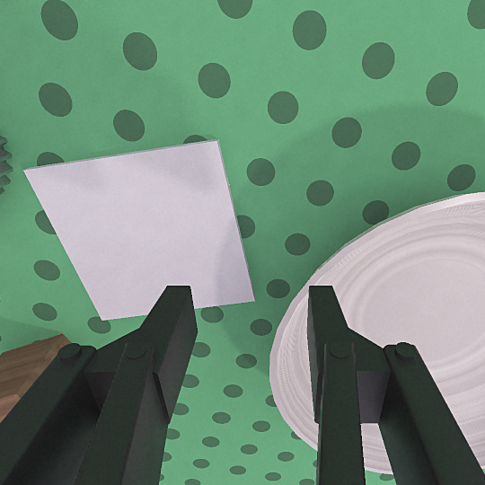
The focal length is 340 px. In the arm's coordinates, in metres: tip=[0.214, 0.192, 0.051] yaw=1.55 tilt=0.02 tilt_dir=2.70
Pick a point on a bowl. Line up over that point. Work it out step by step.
Bowl: at (474, 316)
Spot straight below the gripper: (260, 223)
Error right in the image ≈ 0.116 m
Error up in the image ≈ -0.057 m
Image right, in the arm's axes = (cos(yaw), sin(yaw)) = (cos(1.55), sin(1.55)) = (0.021, 1.000)
Image up, in the arm's axes = (-sin(yaw), cos(yaw)) = (-1.000, 0.021)
Move = error right × image right + error up × image up = 0.116 × (0.021, 1.000) + (-0.057) × (-1.000, 0.021) = (0.059, 0.115) m
New position = tip + move = (0.214, 0.192) + (0.059, 0.115) = (0.273, 0.307) m
Length of the move = √(0.059² + 0.115²) = 0.129 m
Lined up before the move (within 0.02 m)? 0.129 ≥ 0.02, so no
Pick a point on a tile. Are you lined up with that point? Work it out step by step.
Tile: at (148, 226)
Spot straight below the gripper: (260, 223)
Error right in the image ≈ -0.052 m
Error up in the image ≈ 0.000 m
Image right, in the arm's axes = (cos(yaw), sin(yaw)) = (cos(1.55), sin(1.55)) = (0.021, 1.000)
Image up, in the arm's axes = (-sin(yaw), cos(yaw)) = (-1.000, 0.021)
Move = error right × image right + error up × image up = -0.052 × (0.021, 1.000) + 0.000 × (-1.000, 0.021) = (-0.001, -0.052) m
New position = tip + move = (0.214, 0.192) + (-0.001, -0.052) = (0.213, 0.140) m
Length of the move = √((-0.001)² + (-0.052)²) = 0.052 m
Lined up (within 0.02 m)? 0.052 ≥ 0.02, so no
